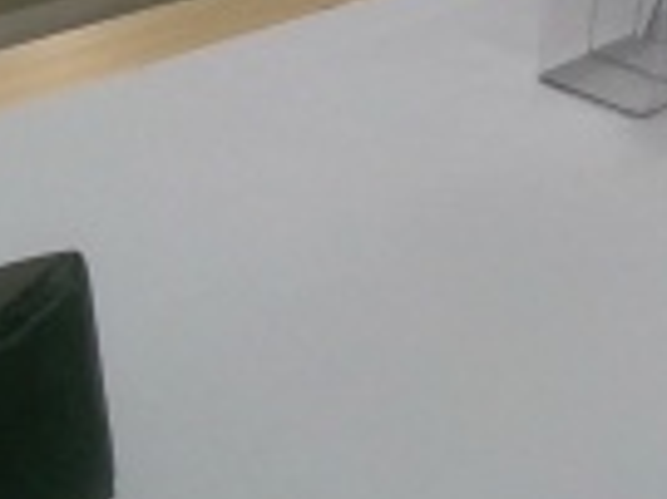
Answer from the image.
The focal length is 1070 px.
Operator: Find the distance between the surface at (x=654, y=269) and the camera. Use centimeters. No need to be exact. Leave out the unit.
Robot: 34
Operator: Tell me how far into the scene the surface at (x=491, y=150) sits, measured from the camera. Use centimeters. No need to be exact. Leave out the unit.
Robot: 41
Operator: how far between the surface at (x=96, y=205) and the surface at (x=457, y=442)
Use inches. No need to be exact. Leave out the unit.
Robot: 6
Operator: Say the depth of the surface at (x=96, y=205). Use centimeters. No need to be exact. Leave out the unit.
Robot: 37
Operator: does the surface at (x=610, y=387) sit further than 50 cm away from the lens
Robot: No.
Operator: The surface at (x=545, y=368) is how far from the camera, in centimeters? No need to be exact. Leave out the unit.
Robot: 30
